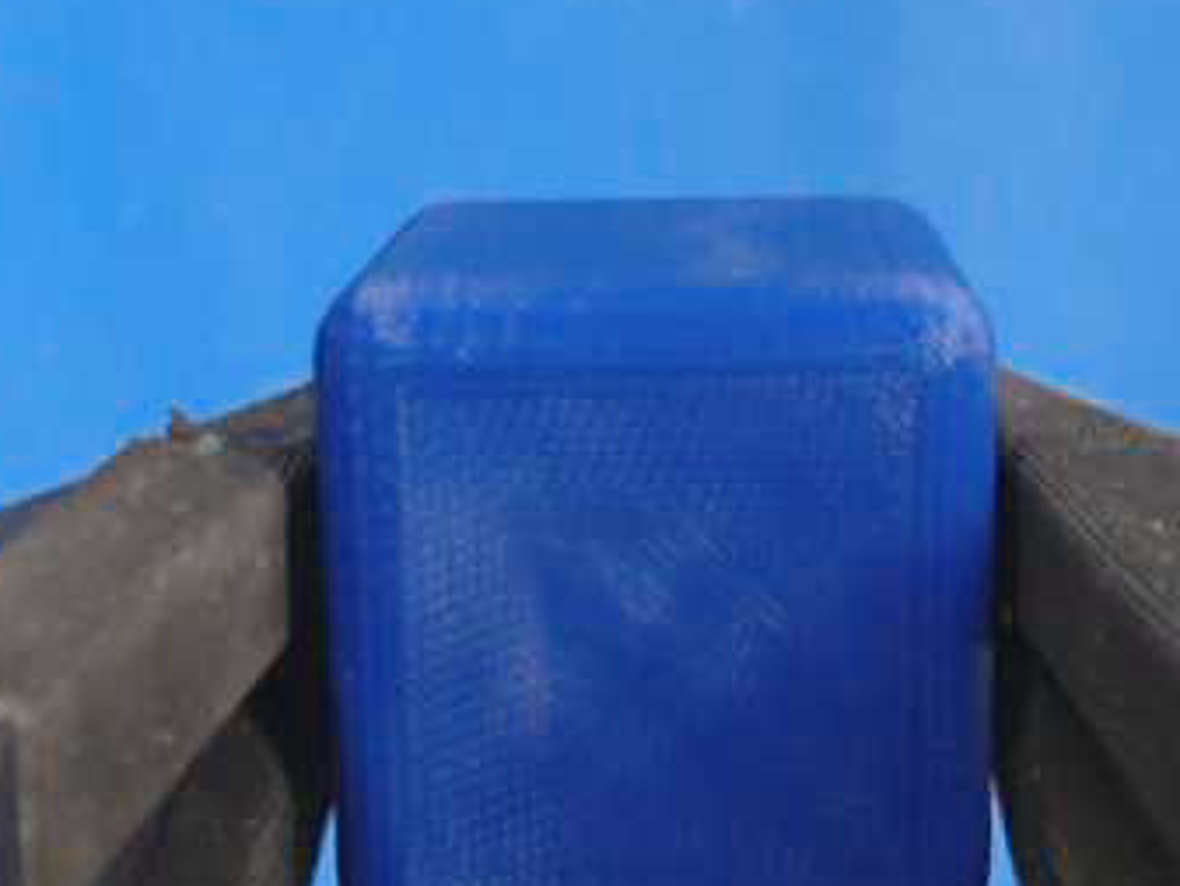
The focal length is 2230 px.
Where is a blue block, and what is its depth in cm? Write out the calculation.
Location: (660, 572)
Edge pixels: (327, 574), (992, 574)
Span in the image = 992 − 327 = 665 px
True span ≈ 3.9 cm
Depth = focal length × true span / span in the image = 2230 × 3.9 / 665 = 13.1 cm
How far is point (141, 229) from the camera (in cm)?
34.6
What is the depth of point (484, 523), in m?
0.129
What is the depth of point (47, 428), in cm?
35.2
